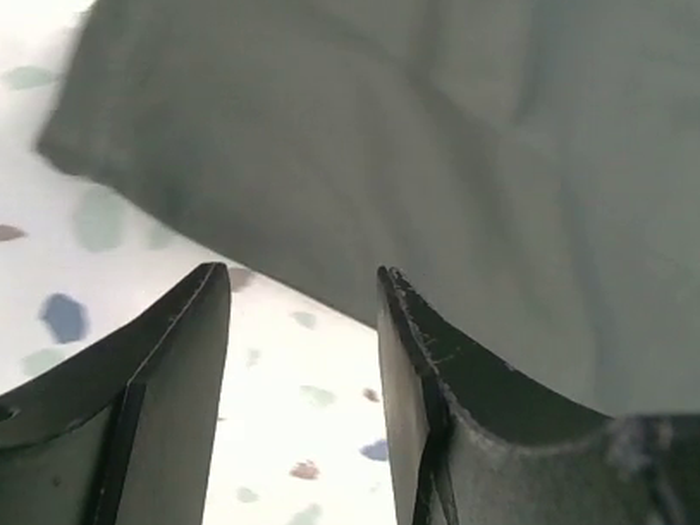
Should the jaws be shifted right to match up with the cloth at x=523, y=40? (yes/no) yes
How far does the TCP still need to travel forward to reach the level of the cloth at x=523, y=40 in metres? approx. 0.118 m
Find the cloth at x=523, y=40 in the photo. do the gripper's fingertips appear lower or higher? lower
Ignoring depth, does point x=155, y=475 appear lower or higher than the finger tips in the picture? lower
